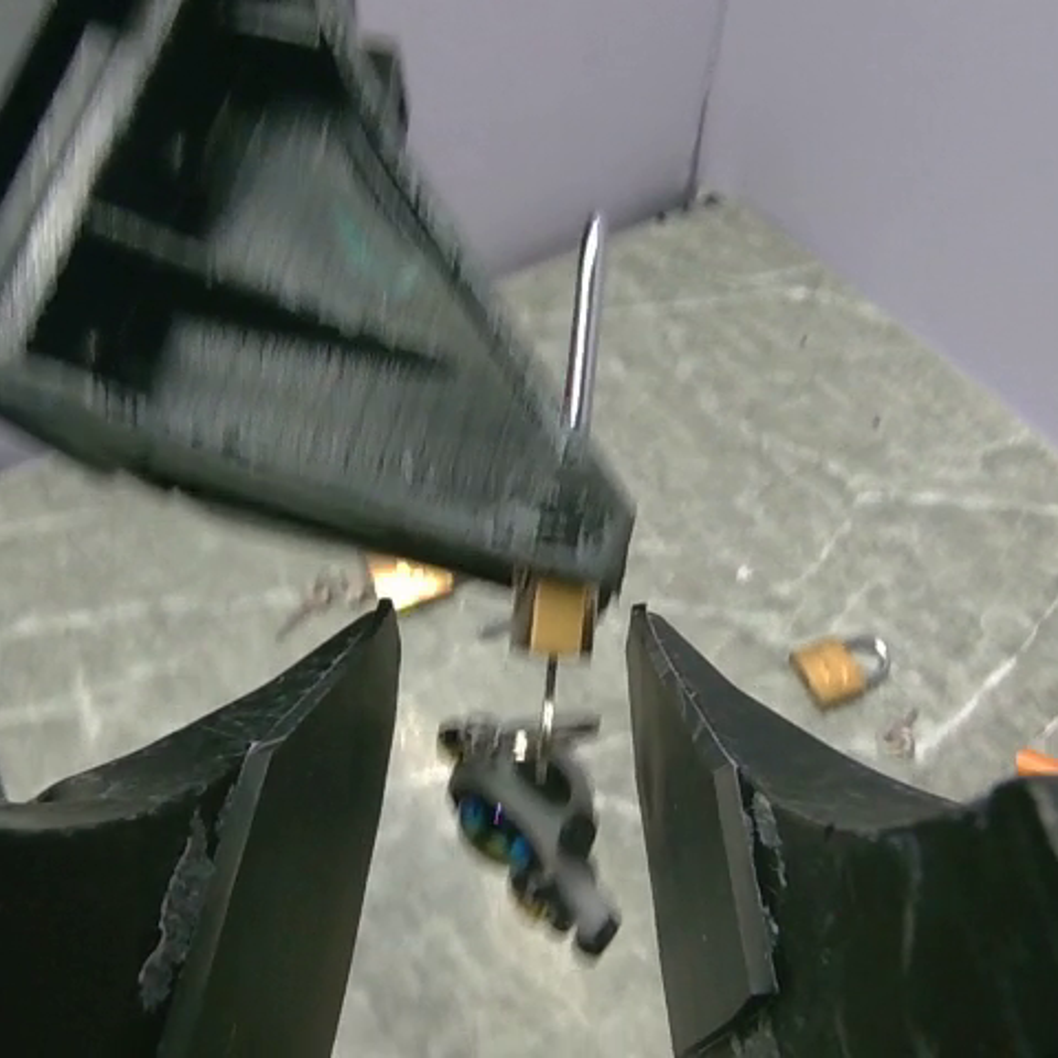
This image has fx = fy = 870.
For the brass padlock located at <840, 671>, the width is 3.7 centimetres.
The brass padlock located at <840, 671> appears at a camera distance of 50.8 centimetres.
